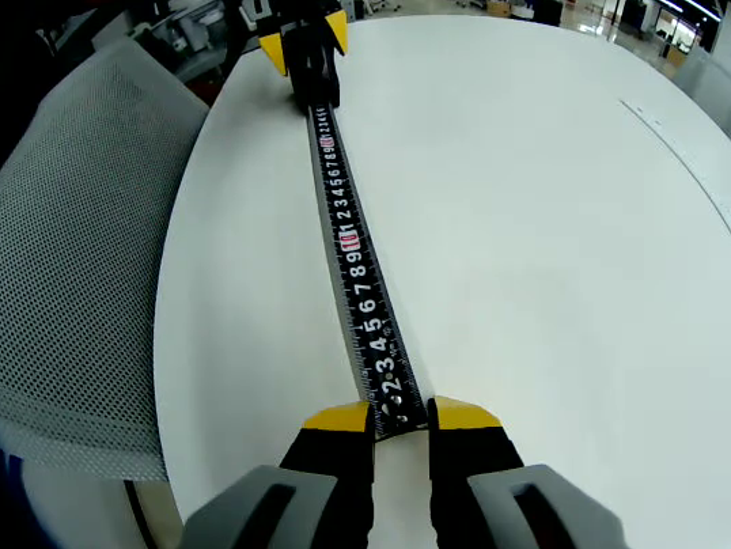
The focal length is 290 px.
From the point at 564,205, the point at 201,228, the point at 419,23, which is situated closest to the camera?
the point at 564,205

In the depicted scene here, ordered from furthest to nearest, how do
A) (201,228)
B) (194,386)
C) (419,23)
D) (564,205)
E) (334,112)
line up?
(419,23), (334,112), (201,228), (564,205), (194,386)

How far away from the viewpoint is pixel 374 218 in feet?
0.599

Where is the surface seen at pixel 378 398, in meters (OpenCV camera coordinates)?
(0.005, 0.054, 0.117)

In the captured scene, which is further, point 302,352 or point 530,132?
point 530,132

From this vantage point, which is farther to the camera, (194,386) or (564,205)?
(564,205)

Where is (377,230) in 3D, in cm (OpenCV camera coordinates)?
(0.7, -2.7, 17.8)

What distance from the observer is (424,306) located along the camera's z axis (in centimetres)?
15.1

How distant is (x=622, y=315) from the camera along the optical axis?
4.97 inches

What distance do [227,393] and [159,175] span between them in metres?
0.243

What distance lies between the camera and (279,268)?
175mm

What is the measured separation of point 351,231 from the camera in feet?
0.560

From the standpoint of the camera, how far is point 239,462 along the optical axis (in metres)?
0.123

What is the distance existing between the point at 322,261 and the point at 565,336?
0.490 ft

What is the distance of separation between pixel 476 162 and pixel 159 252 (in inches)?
11.29

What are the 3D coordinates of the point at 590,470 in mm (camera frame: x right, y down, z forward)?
(117, 109, 92)

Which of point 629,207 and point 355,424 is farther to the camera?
point 629,207

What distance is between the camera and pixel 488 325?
141 millimetres

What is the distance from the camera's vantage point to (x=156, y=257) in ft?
0.709

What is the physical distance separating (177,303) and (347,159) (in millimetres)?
164

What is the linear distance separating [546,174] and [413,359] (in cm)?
17.5

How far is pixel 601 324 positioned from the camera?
12.8 cm

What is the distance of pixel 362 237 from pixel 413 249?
0.103 ft
